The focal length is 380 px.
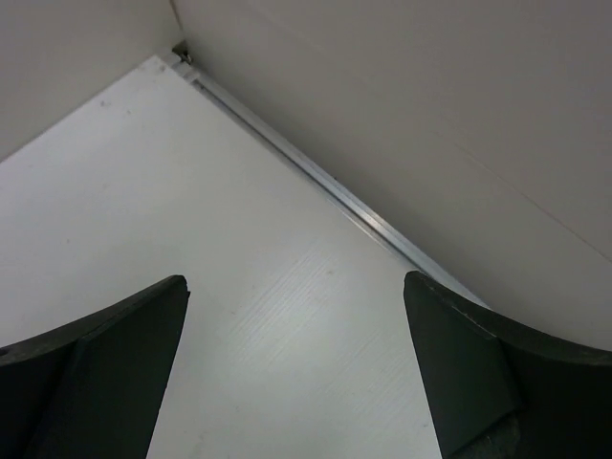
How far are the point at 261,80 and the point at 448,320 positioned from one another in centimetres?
47.6

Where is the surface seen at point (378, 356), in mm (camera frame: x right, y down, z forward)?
(76, 134, 407)

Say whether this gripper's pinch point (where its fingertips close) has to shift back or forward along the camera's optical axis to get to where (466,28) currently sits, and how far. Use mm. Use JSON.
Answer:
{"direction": "forward", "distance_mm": 95}

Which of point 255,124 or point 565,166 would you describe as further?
point 255,124

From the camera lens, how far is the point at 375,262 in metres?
0.445

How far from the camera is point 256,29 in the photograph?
42.7 cm

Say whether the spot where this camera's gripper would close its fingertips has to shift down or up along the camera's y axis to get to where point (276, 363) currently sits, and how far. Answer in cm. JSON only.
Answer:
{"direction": "down", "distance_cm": 12.2}

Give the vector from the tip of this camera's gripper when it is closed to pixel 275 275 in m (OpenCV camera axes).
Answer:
(-0.032, 0.032, 0.293)

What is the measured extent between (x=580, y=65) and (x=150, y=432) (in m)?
0.273

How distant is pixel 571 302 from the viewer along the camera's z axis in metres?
0.365

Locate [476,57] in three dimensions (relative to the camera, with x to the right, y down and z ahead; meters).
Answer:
(0.114, -0.118, 0.254)

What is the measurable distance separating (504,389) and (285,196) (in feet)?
1.374

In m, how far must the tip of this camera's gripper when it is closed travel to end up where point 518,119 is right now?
0.216

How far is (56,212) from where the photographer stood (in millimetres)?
478

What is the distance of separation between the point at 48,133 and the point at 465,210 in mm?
554

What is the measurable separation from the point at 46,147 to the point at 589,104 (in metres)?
0.604

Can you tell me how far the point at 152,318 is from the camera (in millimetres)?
116

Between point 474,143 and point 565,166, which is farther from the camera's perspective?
point 474,143

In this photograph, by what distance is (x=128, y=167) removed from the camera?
500 millimetres

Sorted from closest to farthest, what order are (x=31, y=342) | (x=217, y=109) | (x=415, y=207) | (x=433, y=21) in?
(x=31, y=342)
(x=433, y=21)
(x=415, y=207)
(x=217, y=109)

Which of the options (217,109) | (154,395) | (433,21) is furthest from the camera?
(217,109)

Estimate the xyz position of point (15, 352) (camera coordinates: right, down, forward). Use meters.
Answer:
(-0.059, 0.024, 0.076)

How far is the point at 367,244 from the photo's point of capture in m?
0.454

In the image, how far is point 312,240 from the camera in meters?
0.457

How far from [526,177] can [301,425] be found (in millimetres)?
312

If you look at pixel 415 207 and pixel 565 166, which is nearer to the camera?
pixel 565 166

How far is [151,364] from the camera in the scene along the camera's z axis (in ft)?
0.377
